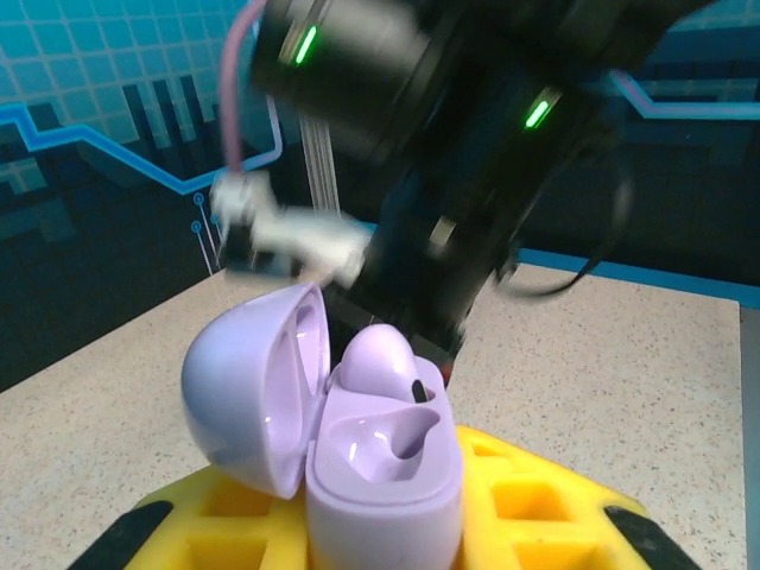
If I put my fingers on the left side of the lid, from the camera's view, are they between the lid and the seated earbud at pixel (378, 367)? No.
Which side of the lid would you tap to send it away from the middle of the picture, left or right? Right.
